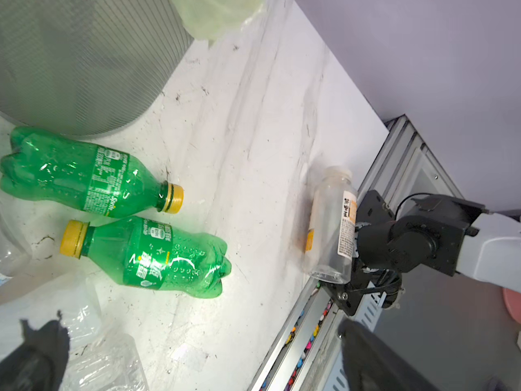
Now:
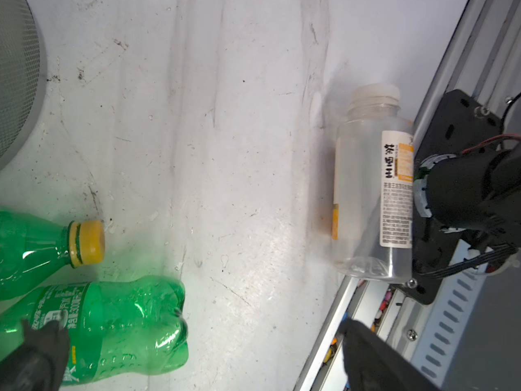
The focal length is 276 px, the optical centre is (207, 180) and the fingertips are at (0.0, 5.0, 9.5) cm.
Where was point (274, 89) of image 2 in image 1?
[283, 152]
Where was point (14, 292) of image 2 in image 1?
[121, 212]
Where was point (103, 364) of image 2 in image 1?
[172, 277]
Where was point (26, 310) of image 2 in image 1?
[131, 224]
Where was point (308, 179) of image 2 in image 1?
[294, 213]
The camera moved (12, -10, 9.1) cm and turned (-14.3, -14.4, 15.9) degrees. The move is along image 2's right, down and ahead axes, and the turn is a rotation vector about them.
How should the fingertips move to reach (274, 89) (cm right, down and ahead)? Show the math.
Same point in image 1: (283, 152)
Lens distortion: small
Without the rotation = (283, 152) rotated by (14.3, 14.4, -15.9) degrees = (350, 37)
Shift in x = 350 - 274 = 76 px
Pixels from centre = 350 - 207 = 143 px
Depth = (focal length * move right - pixels from centre * move ahead) / shift = (276 * 12 - 143 * 9.1) / 76 = (3312 - 1301.3) / 76 = 2010.7 / 76 = 26.5 cm
Right of the camera: about 6.4 cm
Down from the camera: about -8.2 cm
From the fingertips = (right, down, depth) - fingertips = (6.4, -8.2, 26.5) - (0.0, 5.0, 9.5) = (6.4, -13.2, 17.0) cm
Is that point where the fingertips would close? no
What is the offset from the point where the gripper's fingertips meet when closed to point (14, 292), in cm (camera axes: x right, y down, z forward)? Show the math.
Same point in image 1: (121, 212)
Lens distortion: small
Without the rotation = (121, 212) rotated by (14.3, 14.4, -15.9) degrees = (195, 155)
Shift in x = 195 - 14 = 181 px
Pixels from centre = 195 - 207 = -12 px
Depth = (focal length * move right - pixels from centre * move ahead) / shift = (276 * 12 - (-12) * 9.1) / 181 = (3312 - (-109.2)) / 181 = 3421.2 / 181 = 18.9 cm
Right of the camera: about -13.2 cm
Down from the camera: about 7.2 cm
From the fingertips = (right, down, depth) - fingertips = (-13.2, 7.2, 18.9) - (0.0, 5.0, 9.5) = (-13.2, 2.2, 9.4) cm
Is that point where the fingertips would close? no
